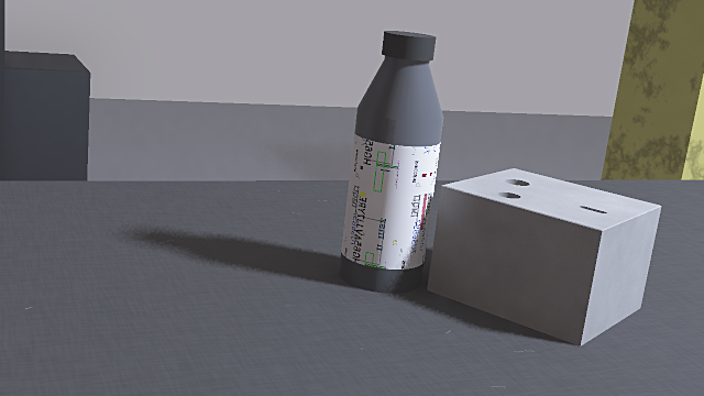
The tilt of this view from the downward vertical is 75 degrees.
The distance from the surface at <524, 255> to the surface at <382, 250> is 3 inches.
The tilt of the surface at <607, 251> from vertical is 0 degrees.
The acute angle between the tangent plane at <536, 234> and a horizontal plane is 90 degrees.
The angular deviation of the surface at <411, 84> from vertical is 23 degrees.
